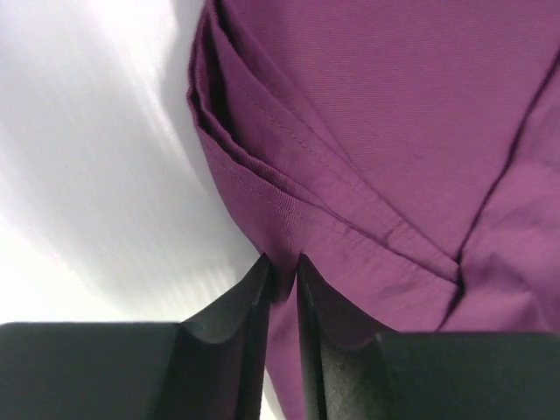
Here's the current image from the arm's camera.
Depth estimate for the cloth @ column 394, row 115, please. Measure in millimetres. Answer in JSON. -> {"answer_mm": 147}
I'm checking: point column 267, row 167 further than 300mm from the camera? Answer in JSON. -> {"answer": false}
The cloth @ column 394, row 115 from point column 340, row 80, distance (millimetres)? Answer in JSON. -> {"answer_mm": 31}
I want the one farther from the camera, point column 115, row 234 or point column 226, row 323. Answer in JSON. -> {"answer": "point column 115, row 234"}
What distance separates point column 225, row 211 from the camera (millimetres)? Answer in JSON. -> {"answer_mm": 135}
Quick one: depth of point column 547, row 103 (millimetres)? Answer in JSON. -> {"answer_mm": 178}
